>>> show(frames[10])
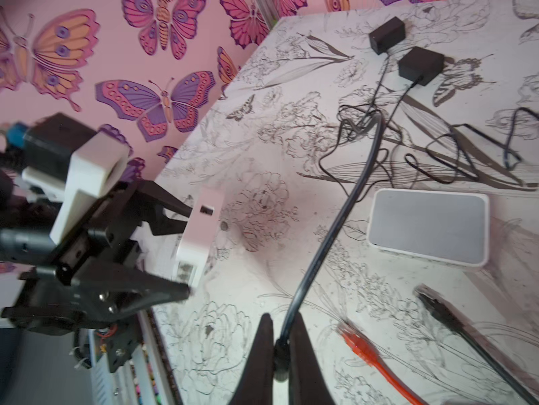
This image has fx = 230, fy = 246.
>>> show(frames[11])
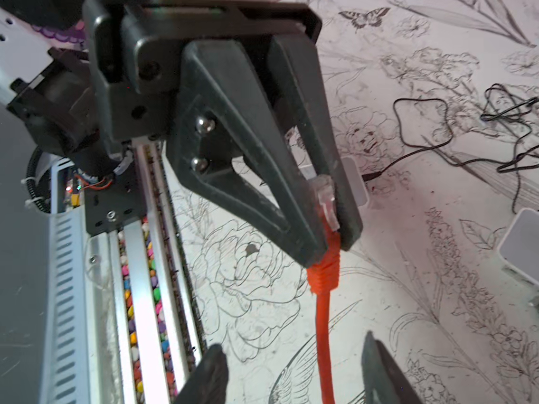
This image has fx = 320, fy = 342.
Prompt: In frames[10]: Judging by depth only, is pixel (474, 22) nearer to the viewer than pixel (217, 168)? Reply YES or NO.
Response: YES

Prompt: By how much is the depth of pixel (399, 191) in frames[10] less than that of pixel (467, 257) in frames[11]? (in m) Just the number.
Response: 0.071

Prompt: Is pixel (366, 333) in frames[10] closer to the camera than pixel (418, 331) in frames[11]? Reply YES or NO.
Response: YES

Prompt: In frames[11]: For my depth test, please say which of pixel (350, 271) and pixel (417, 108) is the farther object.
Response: pixel (417, 108)

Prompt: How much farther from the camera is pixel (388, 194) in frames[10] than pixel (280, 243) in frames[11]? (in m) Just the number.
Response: 0.140

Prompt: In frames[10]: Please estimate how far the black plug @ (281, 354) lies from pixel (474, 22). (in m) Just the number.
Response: 0.490

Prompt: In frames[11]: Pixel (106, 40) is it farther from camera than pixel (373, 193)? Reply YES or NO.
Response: NO

